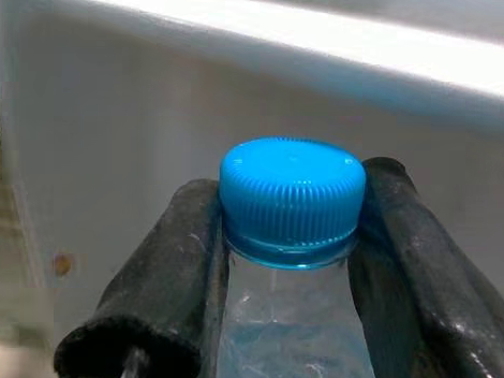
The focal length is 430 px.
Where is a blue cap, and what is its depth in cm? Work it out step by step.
Pixel: (292, 193)
Edges: (221, 202), (361, 202)
Size in the image = 361 - 221 = 140 px
Actual size ≈ 2.6 cm
Distance = focal length * actual size / size in the image = 430 * 2.6 / 140 = 8.0 cm
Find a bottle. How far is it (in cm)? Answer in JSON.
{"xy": [294, 366], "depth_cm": 10.4}
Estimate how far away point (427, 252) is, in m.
0.06
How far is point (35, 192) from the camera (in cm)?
20.1
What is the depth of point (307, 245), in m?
0.07
